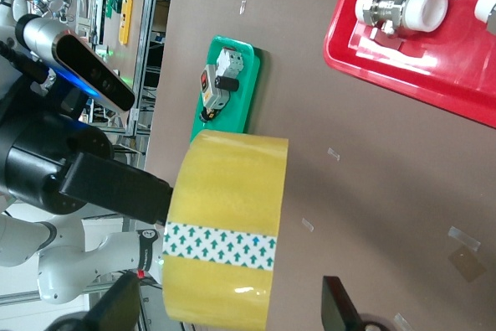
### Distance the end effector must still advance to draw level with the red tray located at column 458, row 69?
about 19.1 centimetres

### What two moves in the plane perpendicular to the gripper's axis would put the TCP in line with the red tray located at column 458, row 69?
22.8 centimetres right and 14.1 centimetres up

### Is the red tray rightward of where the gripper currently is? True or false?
true

